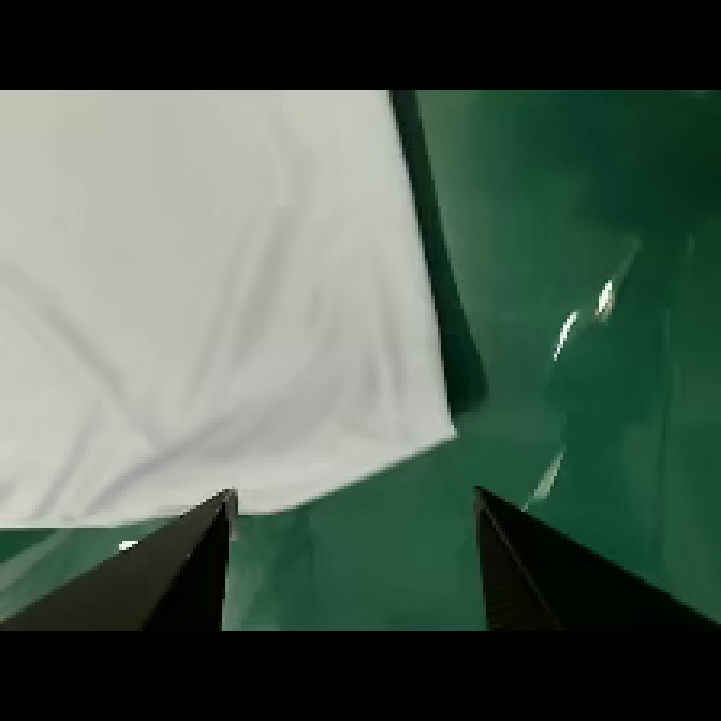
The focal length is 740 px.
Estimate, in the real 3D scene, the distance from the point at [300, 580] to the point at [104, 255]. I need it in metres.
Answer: about 0.176 m
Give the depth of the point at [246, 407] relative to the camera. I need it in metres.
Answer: about 0.300 m
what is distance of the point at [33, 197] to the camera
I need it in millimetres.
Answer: about 274 mm
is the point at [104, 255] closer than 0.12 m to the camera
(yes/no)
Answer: no
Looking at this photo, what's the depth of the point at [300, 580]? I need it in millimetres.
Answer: about 354 mm
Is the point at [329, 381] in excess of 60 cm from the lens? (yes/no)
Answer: no
